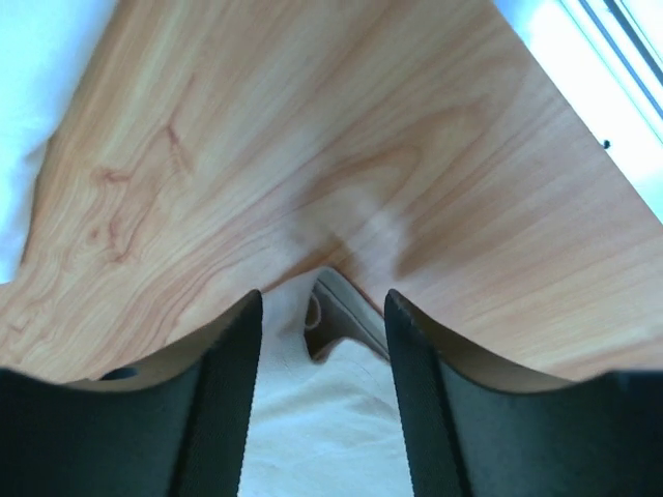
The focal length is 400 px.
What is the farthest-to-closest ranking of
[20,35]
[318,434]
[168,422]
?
[318,434] > [20,35] > [168,422]

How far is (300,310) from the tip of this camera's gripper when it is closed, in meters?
0.026

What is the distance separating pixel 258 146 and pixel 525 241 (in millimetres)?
96

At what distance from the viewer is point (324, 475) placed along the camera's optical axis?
24.9cm

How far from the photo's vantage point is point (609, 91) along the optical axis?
10.5 centimetres

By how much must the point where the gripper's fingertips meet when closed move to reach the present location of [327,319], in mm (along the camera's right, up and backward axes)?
(1, -11, -25)

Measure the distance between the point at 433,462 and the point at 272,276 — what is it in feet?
0.333

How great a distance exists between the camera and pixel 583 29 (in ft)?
0.326

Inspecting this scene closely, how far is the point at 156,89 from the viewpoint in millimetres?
138

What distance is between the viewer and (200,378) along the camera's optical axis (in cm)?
8.0

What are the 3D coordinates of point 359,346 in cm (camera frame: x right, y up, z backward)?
(1.4, -4.2, -17.1)

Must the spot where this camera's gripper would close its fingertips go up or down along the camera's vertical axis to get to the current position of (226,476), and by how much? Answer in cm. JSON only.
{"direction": "down", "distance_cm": 3.8}

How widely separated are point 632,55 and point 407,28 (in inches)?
2.23

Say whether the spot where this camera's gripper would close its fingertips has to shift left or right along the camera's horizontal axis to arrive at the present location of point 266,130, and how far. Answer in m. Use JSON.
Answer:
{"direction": "left", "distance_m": 0.019}

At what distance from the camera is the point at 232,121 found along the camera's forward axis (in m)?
0.137

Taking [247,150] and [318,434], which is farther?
[318,434]

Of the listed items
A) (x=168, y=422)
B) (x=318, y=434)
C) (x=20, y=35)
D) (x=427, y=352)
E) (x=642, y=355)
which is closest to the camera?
(x=168, y=422)

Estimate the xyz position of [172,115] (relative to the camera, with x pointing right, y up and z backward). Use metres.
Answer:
(-0.055, 0.047, -0.142)

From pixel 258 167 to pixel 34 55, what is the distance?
7.3cm

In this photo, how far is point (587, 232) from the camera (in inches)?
4.99

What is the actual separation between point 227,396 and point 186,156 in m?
0.091

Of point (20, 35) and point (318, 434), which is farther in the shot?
point (318, 434)

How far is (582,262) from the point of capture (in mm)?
133

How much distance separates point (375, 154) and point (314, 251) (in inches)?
1.84

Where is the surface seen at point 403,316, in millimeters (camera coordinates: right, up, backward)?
(23, -21, -122)

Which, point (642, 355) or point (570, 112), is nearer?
point (570, 112)

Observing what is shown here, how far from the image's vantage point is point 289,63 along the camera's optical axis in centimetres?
12.2
